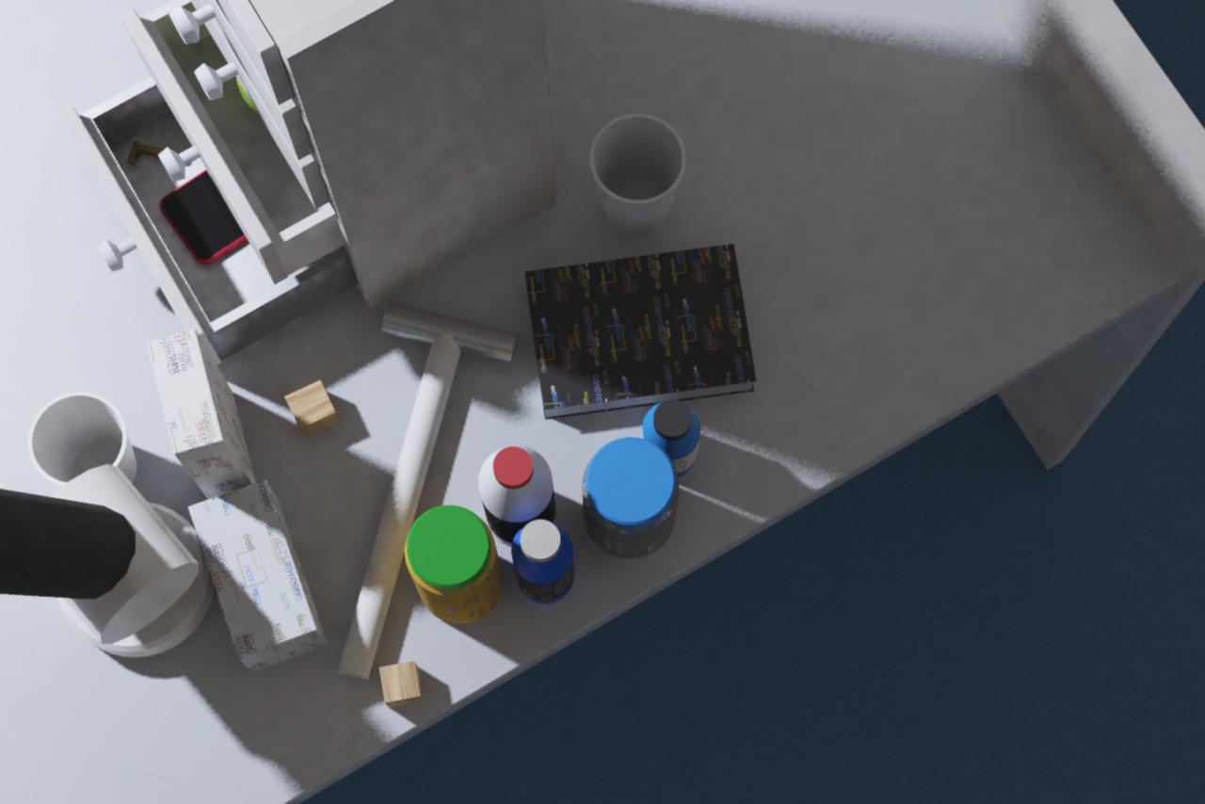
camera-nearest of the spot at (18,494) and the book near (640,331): The spot at (18,494)
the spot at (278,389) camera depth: 190 cm
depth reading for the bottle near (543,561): 173 cm
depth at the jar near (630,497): 175 cm
